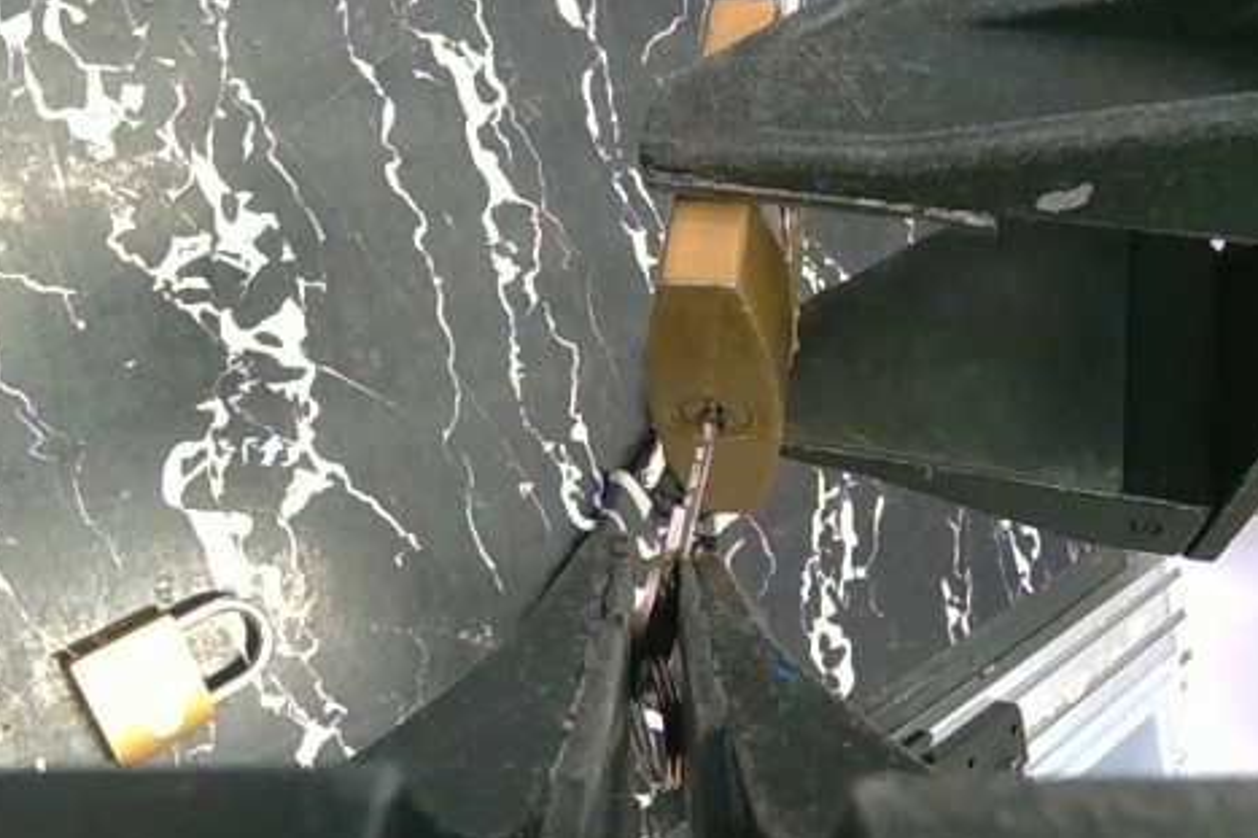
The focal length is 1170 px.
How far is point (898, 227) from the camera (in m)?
0.57
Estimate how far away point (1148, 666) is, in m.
0.75
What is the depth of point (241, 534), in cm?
37.0
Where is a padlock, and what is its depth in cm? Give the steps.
Pixel: (149, 693)
Edge pixels: (91, 715), (262, 614)
Span in pixels = √((262 - 91)² + (715 - 614)²) = 199 px
Physical span ≈ 5.7 cm
Distance from the camera = focal length · physical span / span in pixels = 1170 · 5.7 / 199 = 33.5 cm
